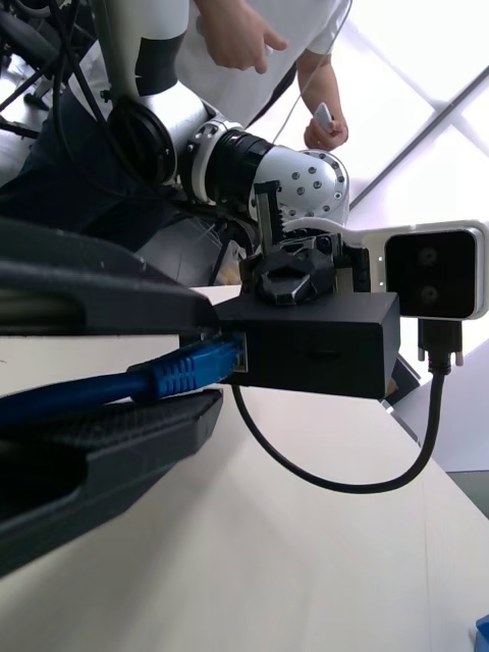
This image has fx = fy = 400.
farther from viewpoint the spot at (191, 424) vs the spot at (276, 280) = The spot at (276, 280).
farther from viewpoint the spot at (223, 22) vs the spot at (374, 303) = The spot at (223, 22).
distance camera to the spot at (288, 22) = 28 inches.
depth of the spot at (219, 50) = 24 inches.
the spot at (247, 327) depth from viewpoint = 4 inches.
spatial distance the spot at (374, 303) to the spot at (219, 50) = 25 inches.
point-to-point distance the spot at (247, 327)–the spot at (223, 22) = 24 inches.
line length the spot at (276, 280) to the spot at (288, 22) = 31 inches.
